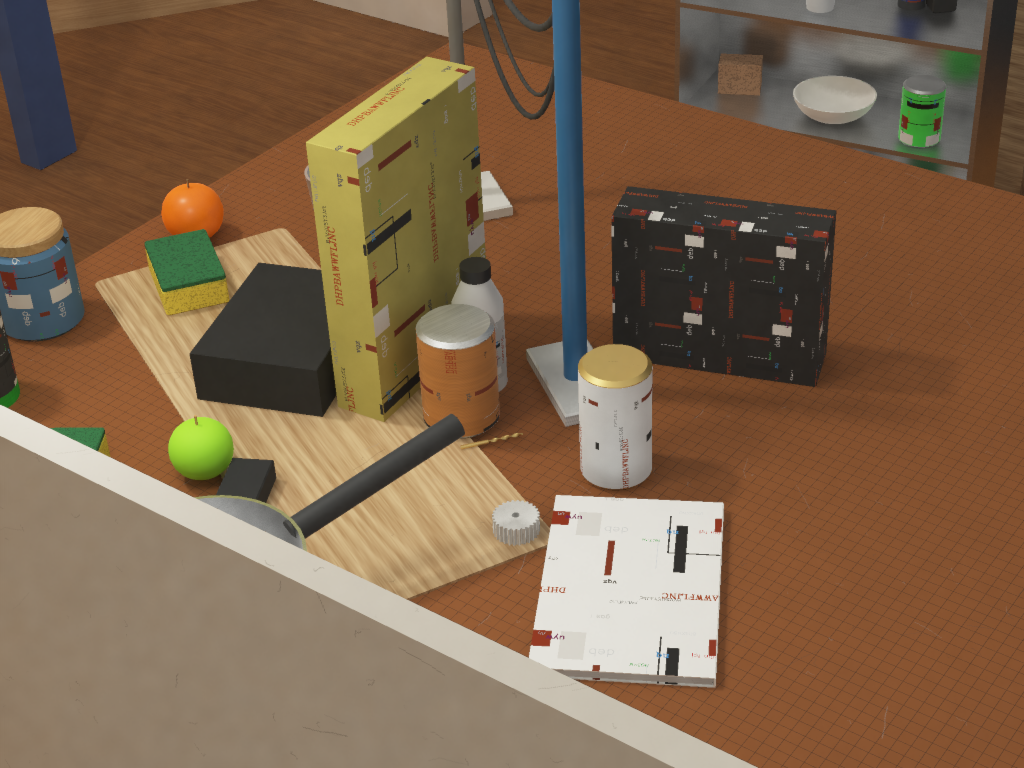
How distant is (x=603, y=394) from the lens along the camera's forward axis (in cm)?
156.2

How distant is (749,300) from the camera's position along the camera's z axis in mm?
1711

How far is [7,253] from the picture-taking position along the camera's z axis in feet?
5.929

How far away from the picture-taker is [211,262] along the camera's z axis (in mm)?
1912

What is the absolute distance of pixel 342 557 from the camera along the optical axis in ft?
5.127

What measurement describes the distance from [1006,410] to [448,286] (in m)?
0.552

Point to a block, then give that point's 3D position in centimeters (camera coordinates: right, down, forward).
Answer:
(249, 479), at (-23.9, 8.7, 162.1)

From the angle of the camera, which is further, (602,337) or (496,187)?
(496,187)

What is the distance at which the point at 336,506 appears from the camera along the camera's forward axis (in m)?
1.472

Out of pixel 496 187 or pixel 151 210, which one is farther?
pixel 151 210

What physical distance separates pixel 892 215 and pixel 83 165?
2604 mm

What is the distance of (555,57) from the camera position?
1.553 meters

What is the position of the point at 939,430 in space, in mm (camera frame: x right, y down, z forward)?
(403, 44, 1680)

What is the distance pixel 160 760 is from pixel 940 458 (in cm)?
84.7

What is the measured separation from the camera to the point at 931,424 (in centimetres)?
168.8

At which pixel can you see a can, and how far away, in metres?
[458,367], 1.644 metres

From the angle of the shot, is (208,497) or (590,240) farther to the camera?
(590,240)

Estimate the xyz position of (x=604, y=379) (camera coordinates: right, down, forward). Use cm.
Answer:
(8.1, -0.4, 156.0)

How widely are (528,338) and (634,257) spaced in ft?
0.557
